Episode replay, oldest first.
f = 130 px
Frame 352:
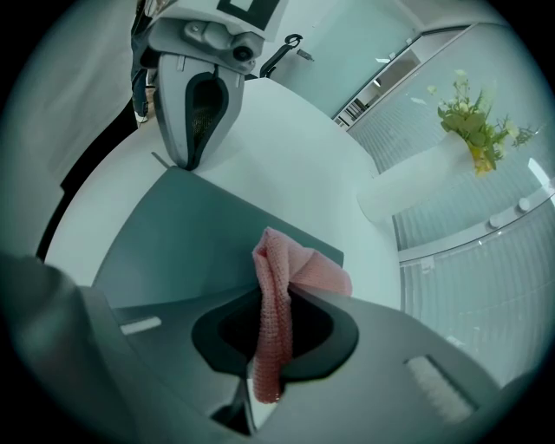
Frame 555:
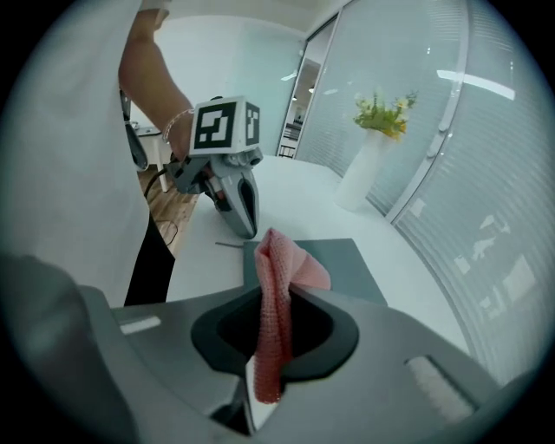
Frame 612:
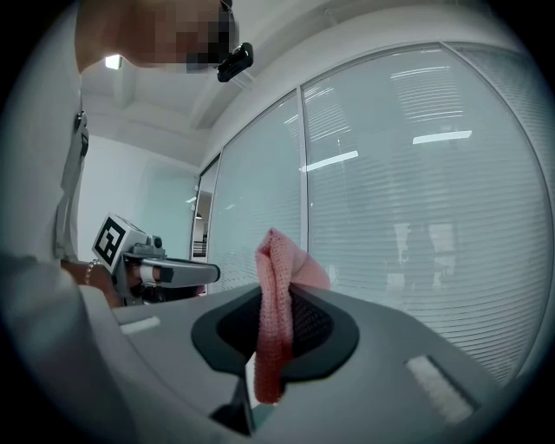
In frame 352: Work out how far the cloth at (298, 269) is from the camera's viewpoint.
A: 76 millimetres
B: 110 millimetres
B: 110 millimetres
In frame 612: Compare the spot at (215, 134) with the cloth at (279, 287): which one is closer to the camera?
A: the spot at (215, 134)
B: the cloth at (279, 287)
B: the cloth at (279, 287)
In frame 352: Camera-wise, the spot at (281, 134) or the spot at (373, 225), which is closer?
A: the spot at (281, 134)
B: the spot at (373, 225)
A: the spot at (281, 134)
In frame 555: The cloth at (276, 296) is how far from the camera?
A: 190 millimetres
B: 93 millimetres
B: 93 millimetres
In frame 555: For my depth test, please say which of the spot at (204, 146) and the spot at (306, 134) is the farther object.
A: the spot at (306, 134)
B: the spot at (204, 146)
A: the spot at (306, 134)
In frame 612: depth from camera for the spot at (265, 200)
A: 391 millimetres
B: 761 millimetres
B: 761 millimetres
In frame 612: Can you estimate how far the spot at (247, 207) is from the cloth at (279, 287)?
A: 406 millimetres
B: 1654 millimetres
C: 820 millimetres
C: 820 millimetres
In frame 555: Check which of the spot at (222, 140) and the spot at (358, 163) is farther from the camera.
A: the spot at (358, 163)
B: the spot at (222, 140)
A: the spot at (358, 163)
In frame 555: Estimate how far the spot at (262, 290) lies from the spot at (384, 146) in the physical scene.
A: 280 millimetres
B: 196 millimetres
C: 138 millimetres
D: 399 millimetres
D: 399 millimetres
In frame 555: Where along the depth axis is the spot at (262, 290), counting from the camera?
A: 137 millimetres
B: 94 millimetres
B: 94 millimetres
